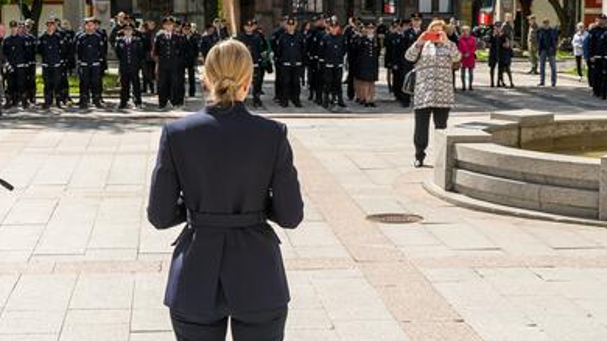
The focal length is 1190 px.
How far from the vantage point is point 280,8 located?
68905 mm

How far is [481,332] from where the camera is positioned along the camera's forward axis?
25.9ft

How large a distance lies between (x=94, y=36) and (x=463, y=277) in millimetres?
16236

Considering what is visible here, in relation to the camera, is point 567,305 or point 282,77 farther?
point 282,77

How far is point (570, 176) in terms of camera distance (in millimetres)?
12047

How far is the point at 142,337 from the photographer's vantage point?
773 centimetres

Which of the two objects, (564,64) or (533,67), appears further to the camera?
(564,64)

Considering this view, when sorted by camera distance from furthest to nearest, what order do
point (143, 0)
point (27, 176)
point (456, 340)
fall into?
point (143, 0), point (27, 176), point (456, 340)

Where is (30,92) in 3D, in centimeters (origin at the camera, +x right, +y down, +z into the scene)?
(-583, -166, 2521)

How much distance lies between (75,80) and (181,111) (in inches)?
438

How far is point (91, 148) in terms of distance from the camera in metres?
17.9

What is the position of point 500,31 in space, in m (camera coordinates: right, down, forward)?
(5.15, -3.63, 31.31)

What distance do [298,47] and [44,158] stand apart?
9.66 metres

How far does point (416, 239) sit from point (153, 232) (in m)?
2.47

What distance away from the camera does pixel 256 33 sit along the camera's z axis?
2674cm

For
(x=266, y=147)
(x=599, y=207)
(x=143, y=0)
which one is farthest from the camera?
(x=143, y=0)

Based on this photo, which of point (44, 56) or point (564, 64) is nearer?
point (44, 56)

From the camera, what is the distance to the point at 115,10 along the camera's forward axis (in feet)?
225

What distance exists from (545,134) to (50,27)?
1257 centimetres

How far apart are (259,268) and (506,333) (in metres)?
3.72

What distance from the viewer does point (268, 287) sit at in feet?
14.9

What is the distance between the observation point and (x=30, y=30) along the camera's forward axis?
25052 millimetres

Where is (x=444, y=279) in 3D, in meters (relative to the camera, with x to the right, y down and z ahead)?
(1.11, 0.86, 9.42)
